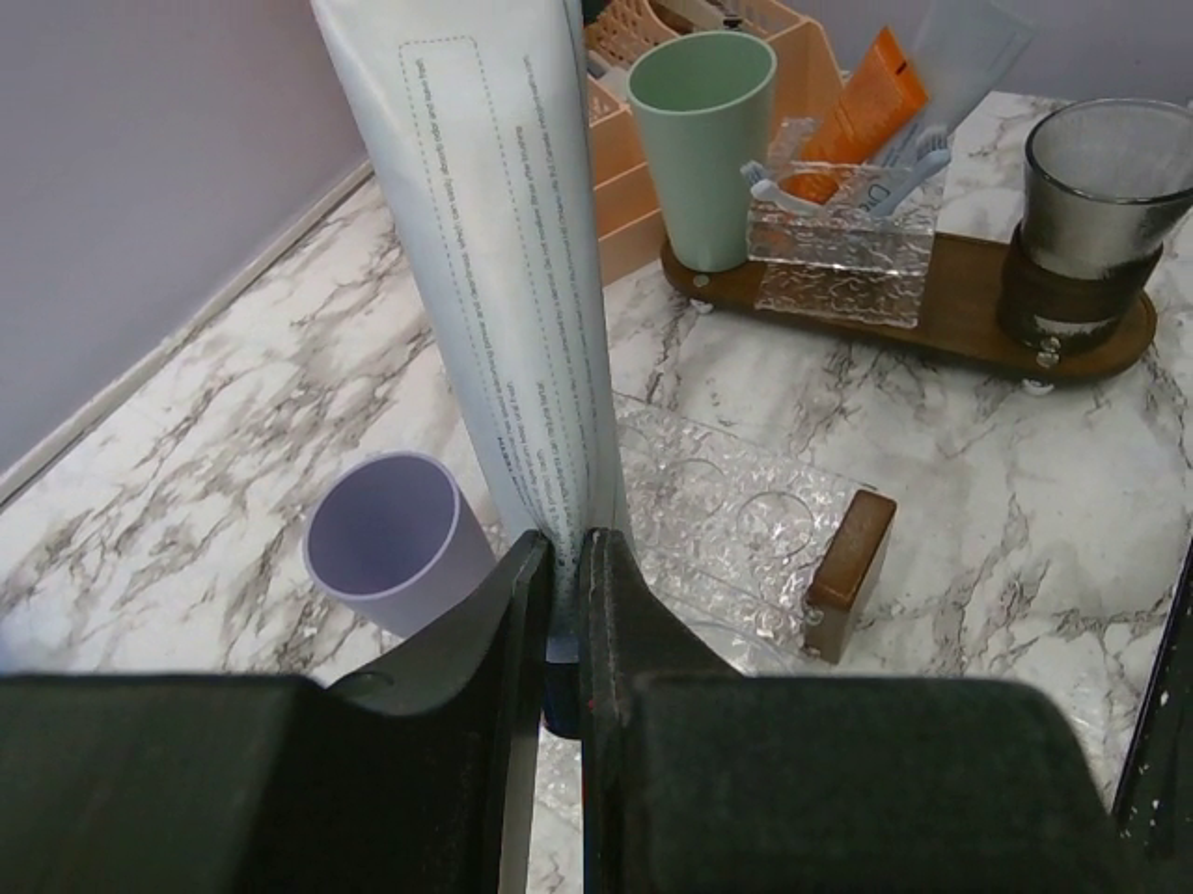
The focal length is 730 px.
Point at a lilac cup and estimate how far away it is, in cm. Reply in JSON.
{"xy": [396, 544], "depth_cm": 39.0}
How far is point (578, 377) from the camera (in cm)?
13.1
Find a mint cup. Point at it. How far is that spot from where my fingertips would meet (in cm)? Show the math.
Where the fingertips would meet: at (567, 548), depth ≈ 14.9 cm
Mint cup: at (701, 88), depth ≈ 46.2 cm
Ahead = object depth − fingertip depth = 46.2 − 14.9 = 31.3 cm
Right of the fingertips ≈ 7.0 cm
Down from the fingertips ≈ -25.3 cm
Total distance = √(ahead² + right² + down²) = √(31.3² + 7.0² + (-25.3)²) = 40.9 cm
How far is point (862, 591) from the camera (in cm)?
32.2
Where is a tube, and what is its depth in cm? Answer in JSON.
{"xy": [466, 88], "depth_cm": 11.2}
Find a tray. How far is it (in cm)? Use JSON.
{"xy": [959, 330], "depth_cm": 43.6}
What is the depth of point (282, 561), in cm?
47.2
